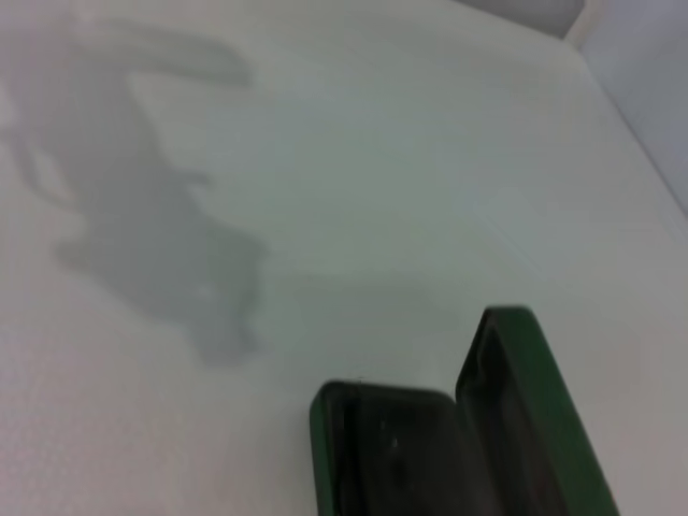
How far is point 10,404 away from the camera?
0.208 m

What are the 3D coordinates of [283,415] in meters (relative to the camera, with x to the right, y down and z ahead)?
(-0.025, 0.058, 0.243)

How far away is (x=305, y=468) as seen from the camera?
23.2cm

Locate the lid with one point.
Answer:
(538, 419)

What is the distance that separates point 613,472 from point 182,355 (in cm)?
19.0

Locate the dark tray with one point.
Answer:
(377, 452)

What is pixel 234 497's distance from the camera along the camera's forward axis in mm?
216

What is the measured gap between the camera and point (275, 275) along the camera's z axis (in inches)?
11.21

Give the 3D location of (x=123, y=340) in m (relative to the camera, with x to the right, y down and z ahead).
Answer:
(-0.083, 0.029, 0.238)

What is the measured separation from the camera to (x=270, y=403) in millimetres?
243

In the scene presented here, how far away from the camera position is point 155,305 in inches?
9.93

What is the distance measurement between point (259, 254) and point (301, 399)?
7.2 cm

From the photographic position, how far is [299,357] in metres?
0.262

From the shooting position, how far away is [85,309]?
0.789 ft

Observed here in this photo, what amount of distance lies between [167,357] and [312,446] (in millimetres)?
62

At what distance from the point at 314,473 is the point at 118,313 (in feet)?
0.306
